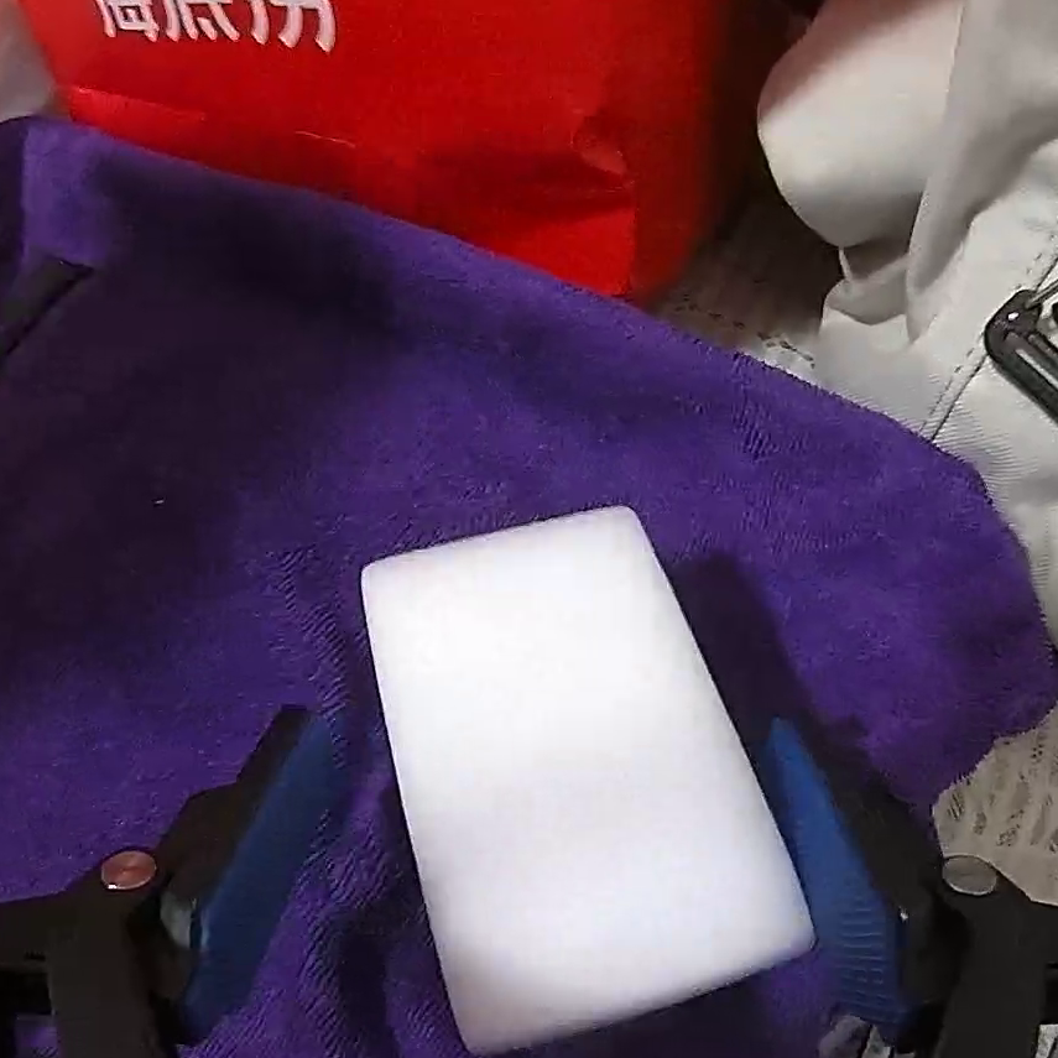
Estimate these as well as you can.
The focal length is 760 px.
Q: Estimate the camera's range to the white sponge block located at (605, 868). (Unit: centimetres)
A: 9.5
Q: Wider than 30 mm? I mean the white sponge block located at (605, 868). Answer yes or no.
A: yes
